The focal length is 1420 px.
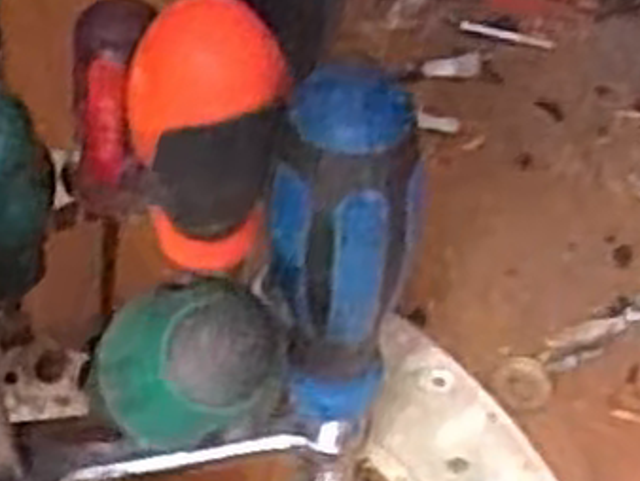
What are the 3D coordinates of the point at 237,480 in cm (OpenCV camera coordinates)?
(-2.5, 7.3, 43.2)

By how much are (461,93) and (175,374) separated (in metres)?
0.31

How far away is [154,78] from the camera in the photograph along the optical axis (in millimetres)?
285

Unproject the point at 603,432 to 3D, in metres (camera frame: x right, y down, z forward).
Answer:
(0.090, 0.061, 0.453)

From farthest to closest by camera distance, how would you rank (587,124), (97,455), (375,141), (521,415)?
(587,124) > (521,415) > (97,455) > (375,141)

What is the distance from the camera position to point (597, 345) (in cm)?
47.3

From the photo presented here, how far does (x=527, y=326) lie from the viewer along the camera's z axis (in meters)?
0.48

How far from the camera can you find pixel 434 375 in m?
0.46

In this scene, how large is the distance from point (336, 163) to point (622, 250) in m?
0.25

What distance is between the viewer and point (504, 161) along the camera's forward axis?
528 millimetres

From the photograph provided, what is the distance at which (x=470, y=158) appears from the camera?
532mm

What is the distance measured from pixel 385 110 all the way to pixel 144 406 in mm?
73

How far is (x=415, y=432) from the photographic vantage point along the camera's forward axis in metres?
0.45

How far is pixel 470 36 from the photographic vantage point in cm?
56.1

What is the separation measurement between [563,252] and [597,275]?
15 mm

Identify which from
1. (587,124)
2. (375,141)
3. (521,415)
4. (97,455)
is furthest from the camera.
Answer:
(587,124)

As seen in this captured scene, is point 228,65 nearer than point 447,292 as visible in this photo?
Yes

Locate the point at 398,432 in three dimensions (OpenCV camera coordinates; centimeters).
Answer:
(2.5, 6.1, 45.1)

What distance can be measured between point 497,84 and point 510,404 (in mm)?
142

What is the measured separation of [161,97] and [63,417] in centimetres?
11.2

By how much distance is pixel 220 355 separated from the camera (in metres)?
0.25

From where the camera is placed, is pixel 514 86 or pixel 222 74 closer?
pixel 222 74

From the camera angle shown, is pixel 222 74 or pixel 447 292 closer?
pixel 222 74
